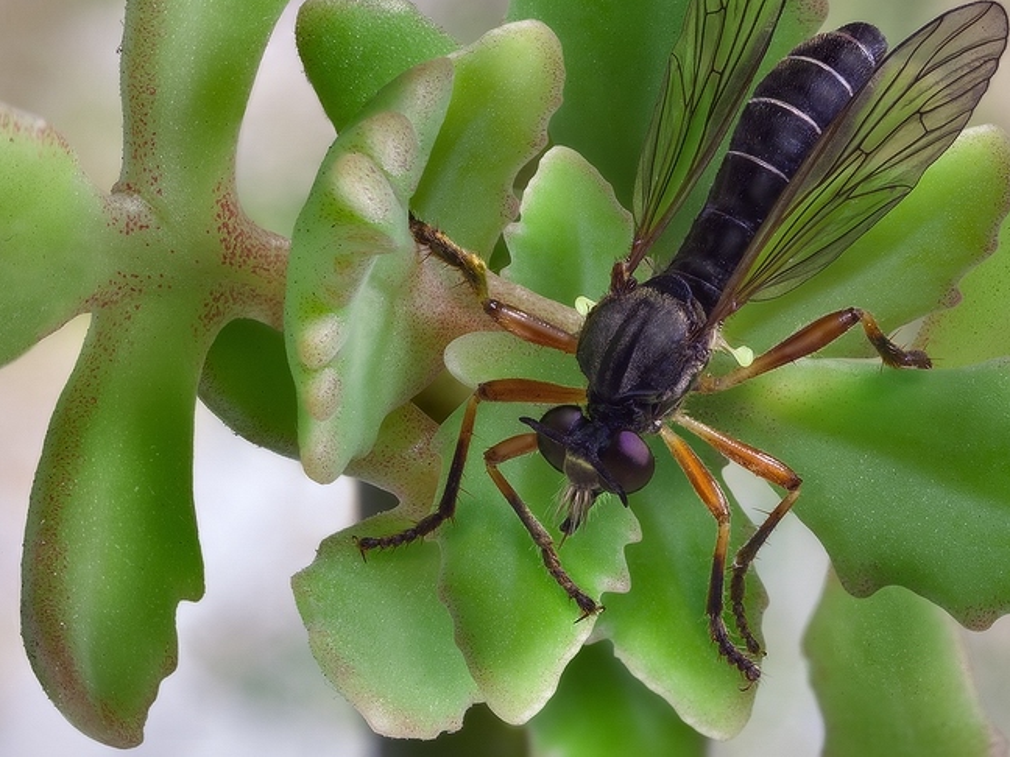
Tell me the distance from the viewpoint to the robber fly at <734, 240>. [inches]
about 1.8 inches
